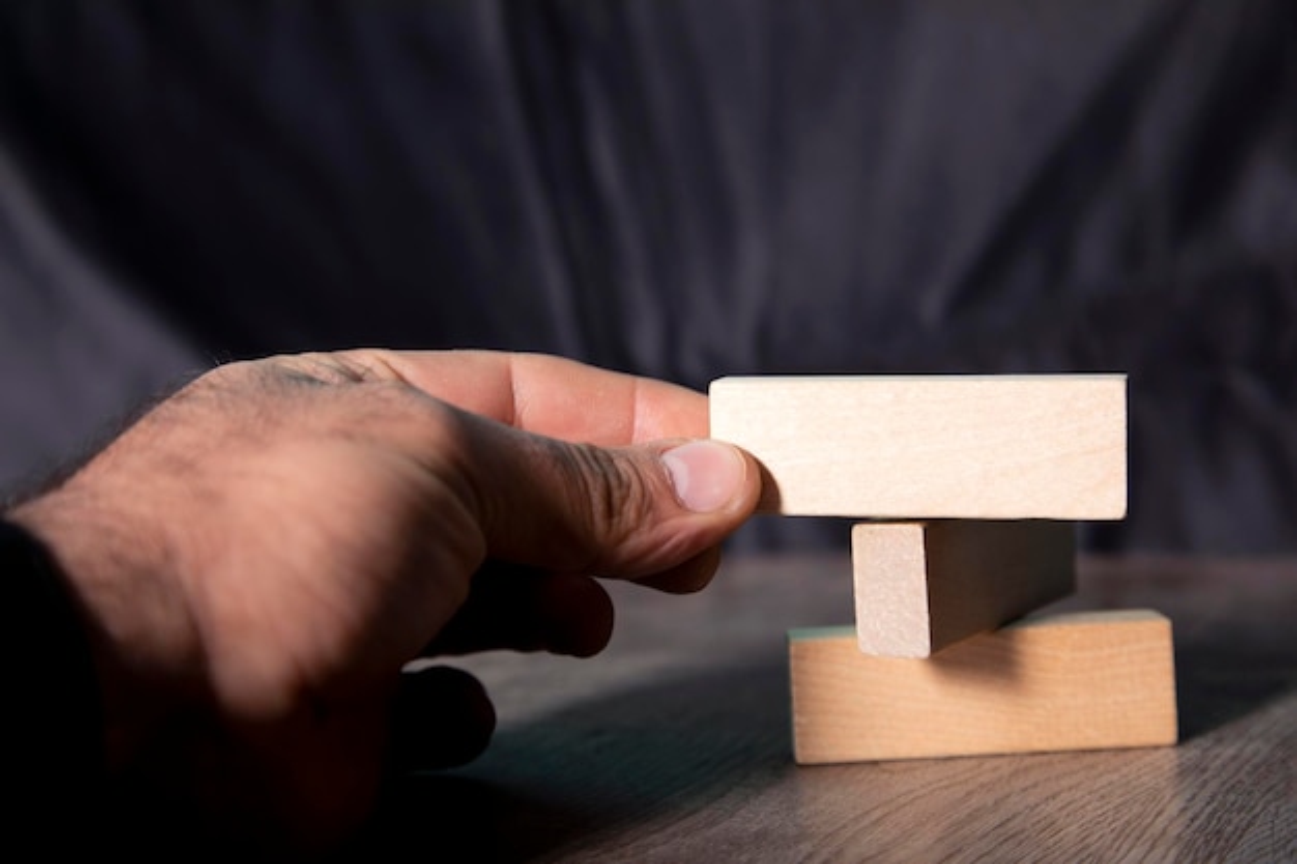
### Longest side of the wooden block located at (931, 442) — how long? A rough figure will do. Say it as you would aloud.
three inches

### Find the distance between the wooden block located at (931, 442) and the camera. A rough figure will do. Say it as you would aloud.
eighteen inches

### Jaw opening for the stacked wooden block tower? A rough figure will do. Say it as you would aloud.
three inches

